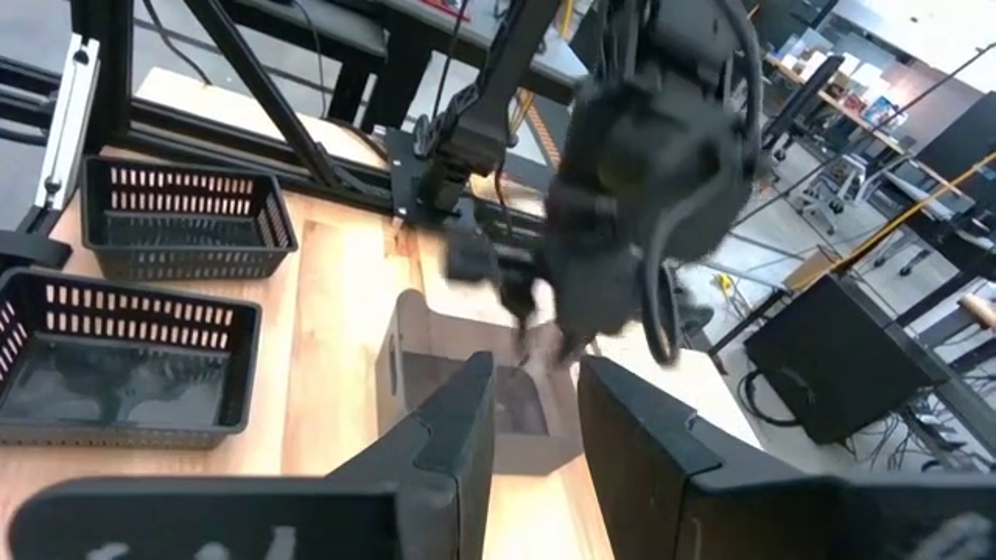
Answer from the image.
Input: gripper has to go left to reach the black basket at (129, 358)?
A: No
B: Yes
Output: B: Yes
Input: How far away along the pointing direction is the black basket at (129, 358) from the gripper fingertips?
A: 23.3 centimeters
B: 11.4 centimeters
C: 8.0 centimeters
D: 16.3 centimeters
Output: A: 23.3 centimeters
